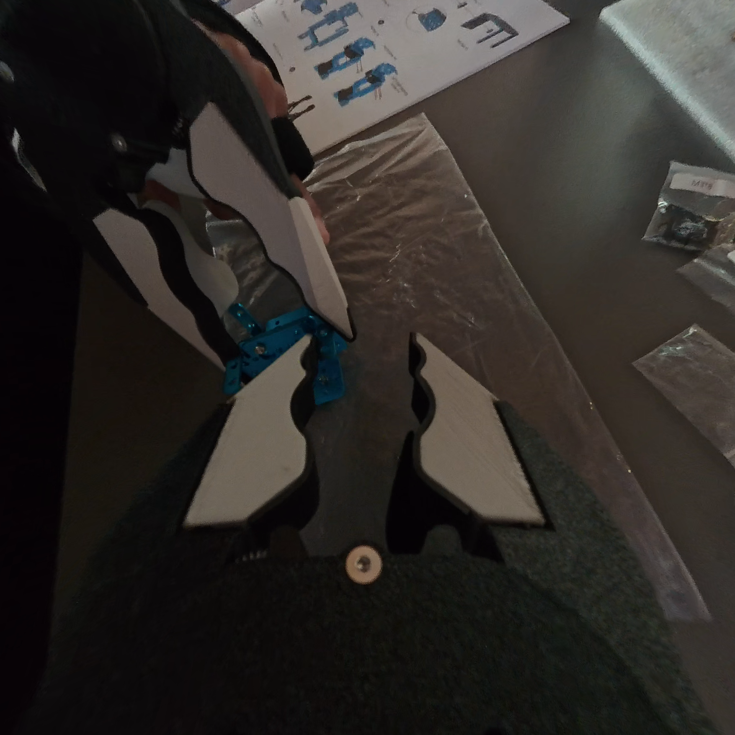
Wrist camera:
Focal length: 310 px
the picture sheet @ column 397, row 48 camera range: 9.9 in
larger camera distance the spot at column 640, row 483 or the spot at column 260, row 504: The spot at column 640, row 483
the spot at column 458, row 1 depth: 10.1 in
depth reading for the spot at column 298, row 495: 2.7 in
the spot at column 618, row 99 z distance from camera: 8.0 in
